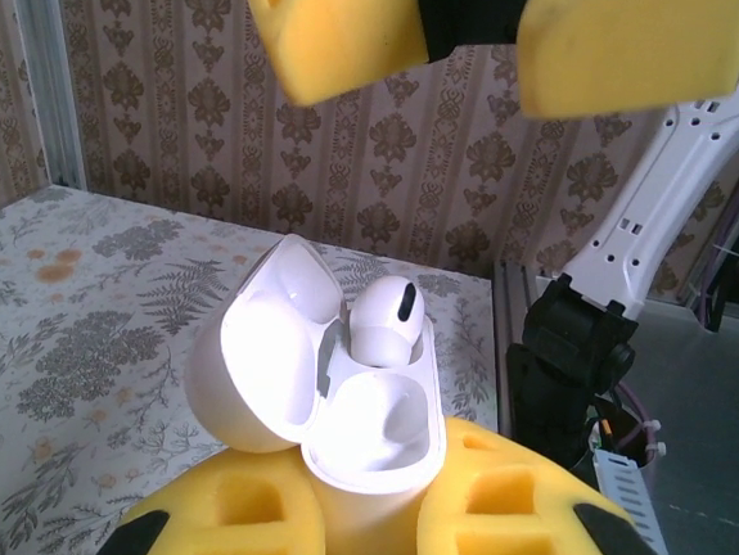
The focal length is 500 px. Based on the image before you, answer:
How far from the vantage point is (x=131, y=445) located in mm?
413

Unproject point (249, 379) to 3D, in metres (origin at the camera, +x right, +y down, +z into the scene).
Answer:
(-0.016, 0.014, 0.066)

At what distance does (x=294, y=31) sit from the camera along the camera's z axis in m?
0.094

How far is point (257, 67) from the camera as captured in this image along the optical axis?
699mm

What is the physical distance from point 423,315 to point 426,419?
30 mm

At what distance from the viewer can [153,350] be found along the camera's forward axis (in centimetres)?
50.9

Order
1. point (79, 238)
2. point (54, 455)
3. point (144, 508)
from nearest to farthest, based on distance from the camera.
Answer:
point (144, 508) → point (54, 455) → point (79, 238)

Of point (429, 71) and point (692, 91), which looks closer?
point (692, 91)

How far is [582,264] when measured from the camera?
16.63 inches

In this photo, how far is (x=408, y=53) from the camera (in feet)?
0.430

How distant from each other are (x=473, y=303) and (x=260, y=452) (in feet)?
2.035

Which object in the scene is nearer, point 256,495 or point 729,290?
point 256,495

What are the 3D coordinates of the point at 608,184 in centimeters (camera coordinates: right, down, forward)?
(32.9, -12.8, 68.9)

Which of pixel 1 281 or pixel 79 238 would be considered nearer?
pixel 1 281

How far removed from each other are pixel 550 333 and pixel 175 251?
1.607ft

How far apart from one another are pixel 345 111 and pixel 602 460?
0.535 metres

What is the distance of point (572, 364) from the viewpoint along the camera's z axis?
1.396 feet

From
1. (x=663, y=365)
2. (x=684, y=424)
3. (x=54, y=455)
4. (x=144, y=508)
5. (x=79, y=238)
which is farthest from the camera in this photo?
(x=79, y=238)

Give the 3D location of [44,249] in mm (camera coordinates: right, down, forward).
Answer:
(-418, -35, 630)

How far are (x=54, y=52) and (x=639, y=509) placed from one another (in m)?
0.937

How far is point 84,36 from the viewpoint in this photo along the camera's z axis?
724 mm

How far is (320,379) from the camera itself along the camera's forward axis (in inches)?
3.30
